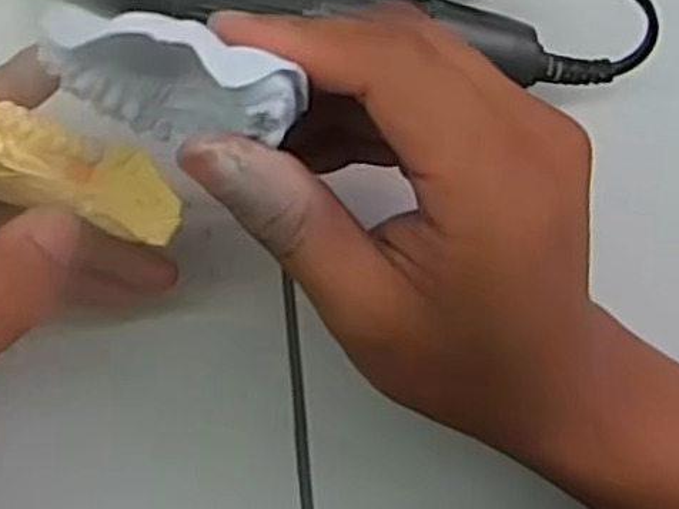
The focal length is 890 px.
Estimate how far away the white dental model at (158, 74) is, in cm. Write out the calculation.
Opposite edges: (41, 20), (297, 121)
Physical span: about 6.6 cm
Span in pixels = sqrt((297 - 41)^2 + (121 - 20)^2) = 275 px
Depth = focal length * physical span / span in pixels = 890 * 6.6 / 275 = 21.4 cm
